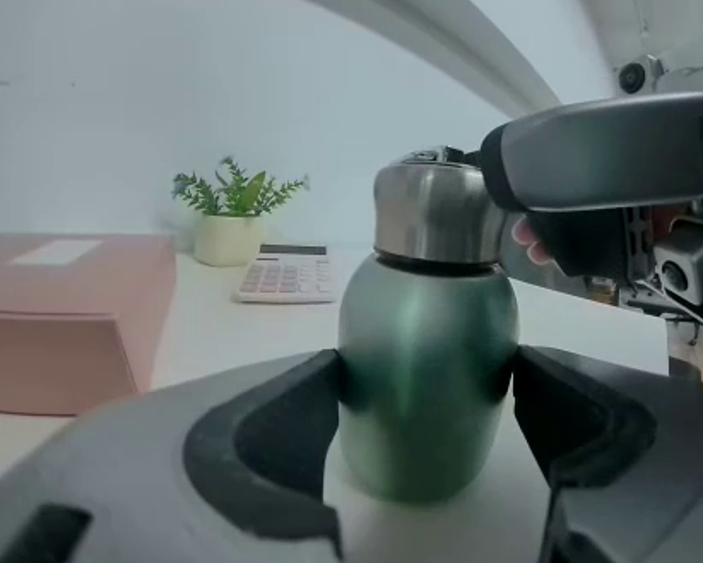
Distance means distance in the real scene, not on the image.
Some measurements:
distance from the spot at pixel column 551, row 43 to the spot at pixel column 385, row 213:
143.2 cm.
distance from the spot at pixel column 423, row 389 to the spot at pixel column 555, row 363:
3.9 cm.
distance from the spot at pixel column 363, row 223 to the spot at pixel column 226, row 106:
40.1 cm.
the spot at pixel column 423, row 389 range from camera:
7.1 cm.
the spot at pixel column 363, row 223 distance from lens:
64.9 cm.
